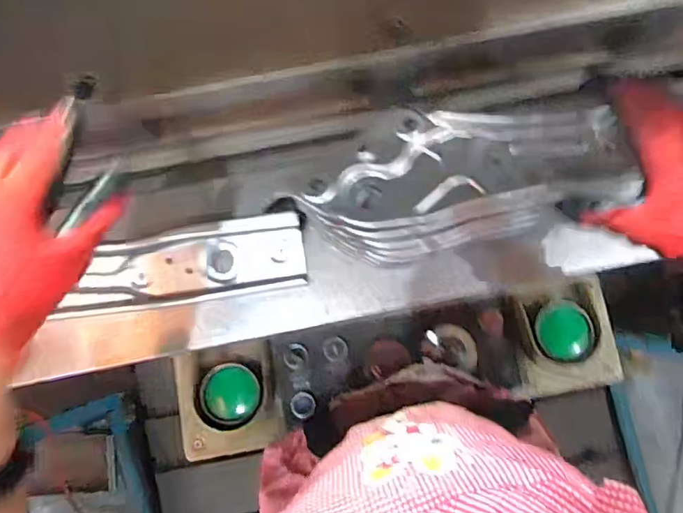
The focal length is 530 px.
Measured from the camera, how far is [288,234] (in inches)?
21.42

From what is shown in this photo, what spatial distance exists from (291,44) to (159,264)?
0.32 metres

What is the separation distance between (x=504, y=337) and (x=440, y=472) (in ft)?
1.31

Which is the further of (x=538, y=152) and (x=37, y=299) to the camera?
(x=538, y=152)

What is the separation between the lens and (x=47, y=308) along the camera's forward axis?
1.054ft

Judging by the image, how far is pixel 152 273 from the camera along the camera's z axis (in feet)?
1.79

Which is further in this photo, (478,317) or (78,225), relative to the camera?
(478,317)

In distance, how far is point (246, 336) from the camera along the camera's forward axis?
1.800 ft

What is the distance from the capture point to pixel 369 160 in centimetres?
46.7

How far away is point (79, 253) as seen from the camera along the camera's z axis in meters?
0.34

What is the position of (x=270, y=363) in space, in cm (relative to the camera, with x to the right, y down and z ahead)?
(-8.9, 13.8, 67.5)

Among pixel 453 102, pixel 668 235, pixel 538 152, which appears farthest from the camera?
pixel 453 102

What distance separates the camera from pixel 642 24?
0.47 metres

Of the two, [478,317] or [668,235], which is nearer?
[668,235]

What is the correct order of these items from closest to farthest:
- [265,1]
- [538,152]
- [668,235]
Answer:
1. [668,235]
2. [538,152]
3. [265,1]

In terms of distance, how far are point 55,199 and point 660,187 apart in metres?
0.39

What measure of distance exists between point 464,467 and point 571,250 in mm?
396

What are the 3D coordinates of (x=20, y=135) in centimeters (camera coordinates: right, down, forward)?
(-18.9, -7.1, 32.9)

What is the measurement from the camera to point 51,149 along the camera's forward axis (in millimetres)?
330

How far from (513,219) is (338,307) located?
0.644 ft

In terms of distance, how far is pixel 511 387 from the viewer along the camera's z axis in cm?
64.0

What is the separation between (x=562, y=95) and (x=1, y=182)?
479 mm

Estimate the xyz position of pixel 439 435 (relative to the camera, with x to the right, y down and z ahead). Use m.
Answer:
(0.068, 0.125, 0.356)
